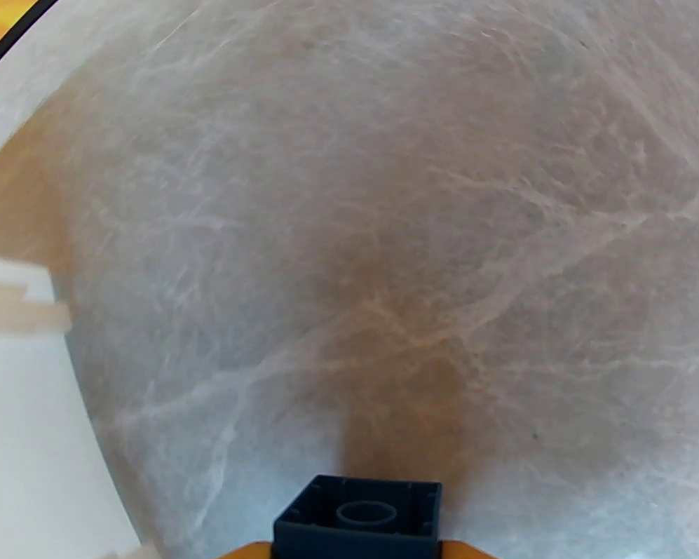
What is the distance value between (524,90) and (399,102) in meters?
0.037

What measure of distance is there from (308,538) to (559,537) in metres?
0.074

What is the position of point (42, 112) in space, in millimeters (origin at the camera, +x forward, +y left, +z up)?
(174, 144, 83)

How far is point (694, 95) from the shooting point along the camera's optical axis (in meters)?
0.106

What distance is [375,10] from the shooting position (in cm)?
13.5

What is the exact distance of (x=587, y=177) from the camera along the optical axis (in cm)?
11.4

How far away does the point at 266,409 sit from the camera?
0.420 ft

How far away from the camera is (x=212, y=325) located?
0.135m

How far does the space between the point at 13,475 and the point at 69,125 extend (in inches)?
5.61

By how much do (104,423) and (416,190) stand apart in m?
0.128

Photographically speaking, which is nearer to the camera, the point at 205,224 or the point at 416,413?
the point at 416,413

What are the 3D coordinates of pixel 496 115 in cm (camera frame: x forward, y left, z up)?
(12.2, -4.1, 4.6)

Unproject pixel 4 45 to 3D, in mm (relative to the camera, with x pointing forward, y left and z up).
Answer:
(220, 237, 171)

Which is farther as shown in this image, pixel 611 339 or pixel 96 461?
pixel 96 461

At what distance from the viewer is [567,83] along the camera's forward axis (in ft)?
0.385

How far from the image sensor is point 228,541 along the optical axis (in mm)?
127

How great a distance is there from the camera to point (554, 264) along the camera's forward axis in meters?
0.114

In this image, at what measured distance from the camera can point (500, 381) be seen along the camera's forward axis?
0.114m

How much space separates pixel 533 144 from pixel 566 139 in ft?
0.033

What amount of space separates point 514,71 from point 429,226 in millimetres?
55
